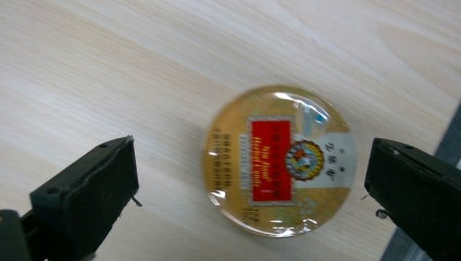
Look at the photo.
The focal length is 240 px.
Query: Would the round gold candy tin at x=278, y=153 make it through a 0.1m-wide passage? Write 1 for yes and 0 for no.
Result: 1
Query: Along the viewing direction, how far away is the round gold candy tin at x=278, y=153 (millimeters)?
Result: Roughly 104mm
